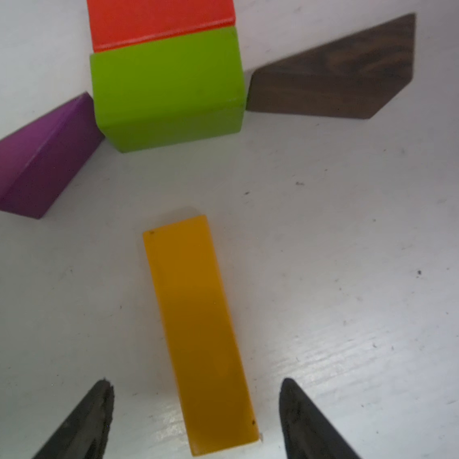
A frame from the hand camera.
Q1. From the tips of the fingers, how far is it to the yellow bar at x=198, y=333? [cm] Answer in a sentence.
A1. The straight-line distance between the gripper tips and the yellow bar at x=198, y=333 is 2.4 cm.

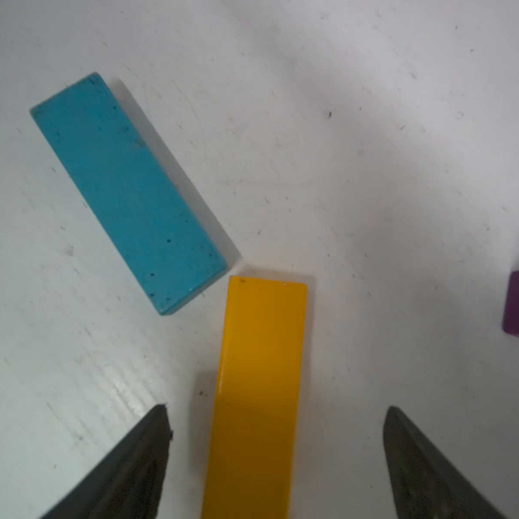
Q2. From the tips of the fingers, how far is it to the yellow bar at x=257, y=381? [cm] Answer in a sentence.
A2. The straight-line distance between the gripper tips and the yellow bar at x=257, y=381 is 1.3 cm.

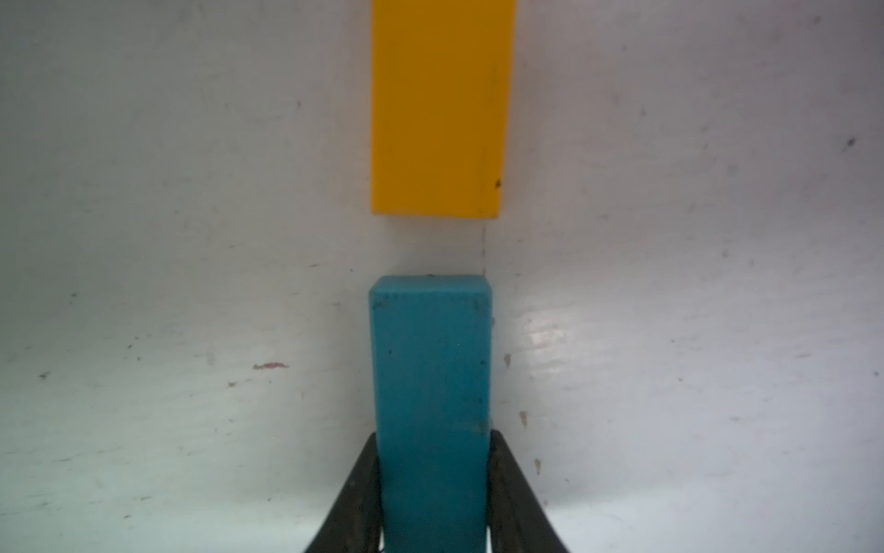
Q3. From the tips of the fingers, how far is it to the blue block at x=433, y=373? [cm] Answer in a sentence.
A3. The straight-line distance between the gripper tips and the blue block at x=433, y=373 is 3.4 cm.

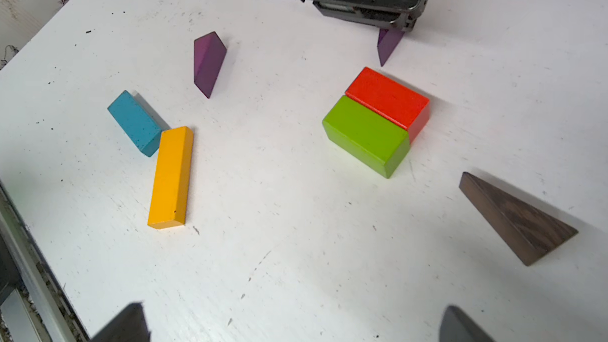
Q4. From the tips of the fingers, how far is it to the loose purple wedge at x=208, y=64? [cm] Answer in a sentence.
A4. The straight-line distance between the gripper tips and the loose purple wedge at x=208, y=64 is 30.3 cm.

